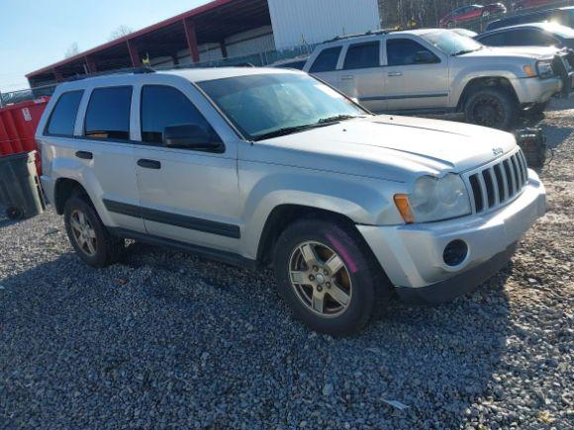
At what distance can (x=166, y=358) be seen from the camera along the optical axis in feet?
11.3

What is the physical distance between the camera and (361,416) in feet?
8.75

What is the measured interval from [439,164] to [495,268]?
2.55ft

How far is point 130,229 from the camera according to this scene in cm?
464

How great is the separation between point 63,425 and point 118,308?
1421 millimetres

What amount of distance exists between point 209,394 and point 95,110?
10.1 feet

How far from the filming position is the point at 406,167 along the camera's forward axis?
2.93 meters

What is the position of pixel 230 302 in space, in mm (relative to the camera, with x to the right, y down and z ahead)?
(-459, 710, 4071)

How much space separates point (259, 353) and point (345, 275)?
2.55 feet

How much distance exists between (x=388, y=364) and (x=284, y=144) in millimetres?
1564

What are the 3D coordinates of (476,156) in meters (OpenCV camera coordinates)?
(1.21, -0.37, 3.23)

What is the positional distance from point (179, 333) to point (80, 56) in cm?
3193

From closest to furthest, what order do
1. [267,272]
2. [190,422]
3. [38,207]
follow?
[190,422] → [267,272] → [38,207]

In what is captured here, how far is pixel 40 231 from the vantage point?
7354 mm

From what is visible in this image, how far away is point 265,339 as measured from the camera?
3.50m

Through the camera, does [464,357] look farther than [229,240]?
No

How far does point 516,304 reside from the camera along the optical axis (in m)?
3.46

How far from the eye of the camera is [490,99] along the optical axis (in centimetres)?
849

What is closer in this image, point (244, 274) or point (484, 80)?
point (244, 274)

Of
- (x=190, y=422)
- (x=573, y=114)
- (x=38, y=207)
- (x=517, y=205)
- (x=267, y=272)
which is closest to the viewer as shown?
(x=190, y=422)

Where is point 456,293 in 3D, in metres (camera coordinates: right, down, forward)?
(1.02, 0.47, 3.03)

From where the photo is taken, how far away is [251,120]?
12.5 feet
